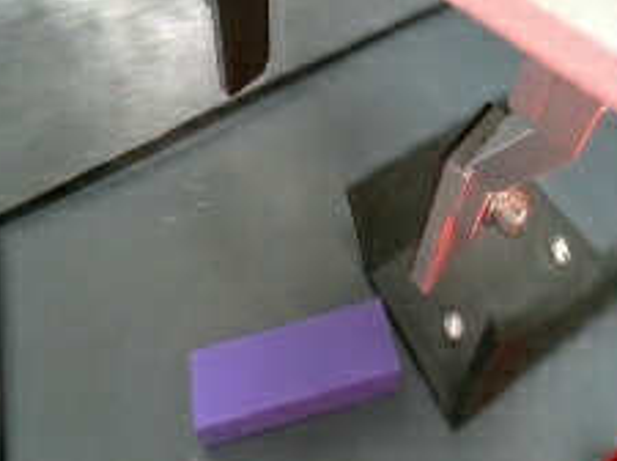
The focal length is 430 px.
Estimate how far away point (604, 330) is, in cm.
23.0
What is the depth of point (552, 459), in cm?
20.2
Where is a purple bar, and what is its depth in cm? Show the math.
Location: (346, 358)
Edges: (193, 401), (393, 344)
Size in pixels = sqrt((393 - 193)^2 + (401 - 344)^2) = 208 px
Real size ≈ 9.9 cm
Distance from the camera = focal length * real size / size in pixels = 430 * 9.9 / 208 = 20.5 cm
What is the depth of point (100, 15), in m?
0.295
